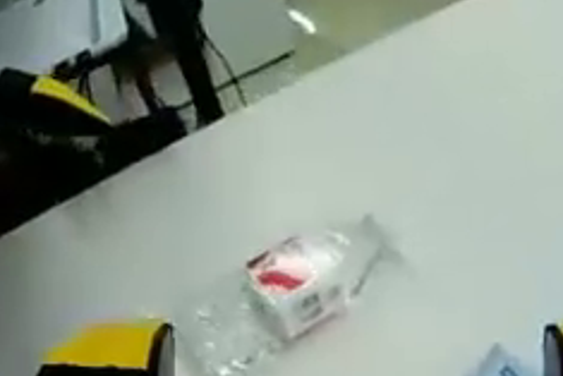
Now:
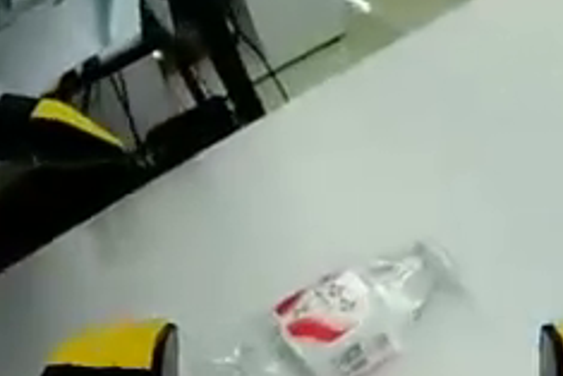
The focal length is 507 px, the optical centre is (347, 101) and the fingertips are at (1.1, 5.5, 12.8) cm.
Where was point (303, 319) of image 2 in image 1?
[269, 271]
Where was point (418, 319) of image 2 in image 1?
[364, 280]
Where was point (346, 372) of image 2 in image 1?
[305, 318]
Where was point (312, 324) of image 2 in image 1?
[277, 275]
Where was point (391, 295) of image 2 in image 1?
[343, 257]
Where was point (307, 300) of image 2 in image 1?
[272, 257]
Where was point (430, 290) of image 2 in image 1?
[374, 256]
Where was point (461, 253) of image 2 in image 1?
[403, 225]
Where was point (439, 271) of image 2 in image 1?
[383, 241]
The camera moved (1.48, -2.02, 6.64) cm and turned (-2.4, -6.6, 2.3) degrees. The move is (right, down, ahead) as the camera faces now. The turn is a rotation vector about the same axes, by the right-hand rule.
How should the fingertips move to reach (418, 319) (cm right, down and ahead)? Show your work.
In image 1: (364, 280)
Lens distortion: too large to triangulate
Estimated depth ≈ 29.4 cm
Right of the camera ≈ 4.4 cm
Down from the camera ≈ 13.7 cm
Offset = (right, down, depth) - fingertips = (4.4, 13.7, 29.4) - (1.1, 5.5, 12.8) = (3.3, 8.2, 16.6) cm
Between the fingers? no
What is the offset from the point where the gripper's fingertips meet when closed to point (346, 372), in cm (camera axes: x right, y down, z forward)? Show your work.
In image 1: (305, 318)
Lens distortion: too large to triangulate
Estimated depth ≈ 24.9 cm
Right of the camera ≈ -0.1 cm
Down from the camera ≈ 14.9 cm
Offset = (right, down, depth) - fingertips = (-0.1, 14.9, 24.9) - (1.1, 5.5, 12.8) = (-1.2, 9.4, 12.1) cm
Between the fingers? no
